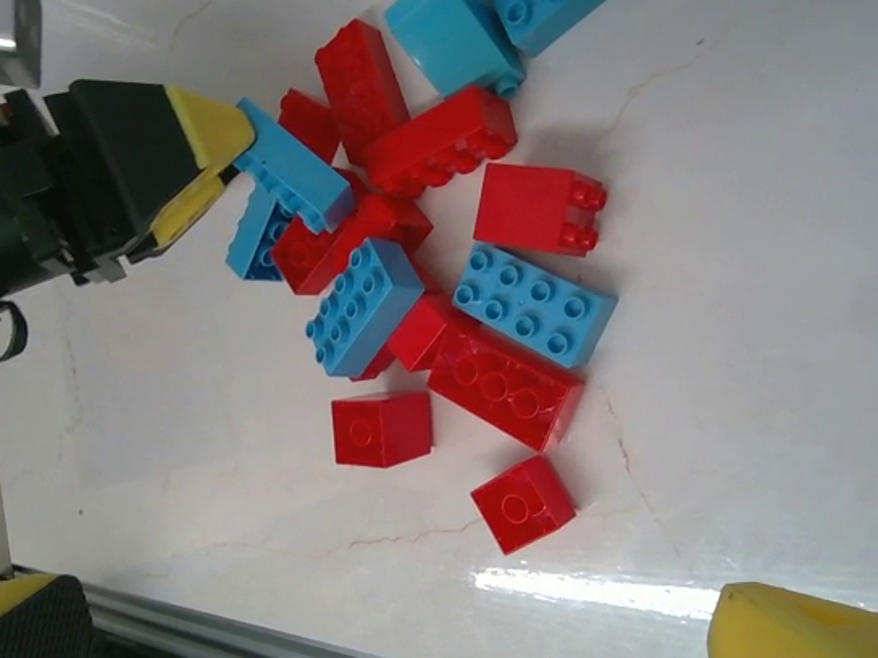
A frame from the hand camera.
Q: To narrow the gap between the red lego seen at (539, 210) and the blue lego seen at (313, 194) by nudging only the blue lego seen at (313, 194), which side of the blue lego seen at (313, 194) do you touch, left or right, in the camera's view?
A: left
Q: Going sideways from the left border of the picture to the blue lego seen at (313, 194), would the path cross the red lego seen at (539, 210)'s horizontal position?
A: no
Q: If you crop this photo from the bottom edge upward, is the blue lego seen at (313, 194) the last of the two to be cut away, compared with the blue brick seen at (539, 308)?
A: yes
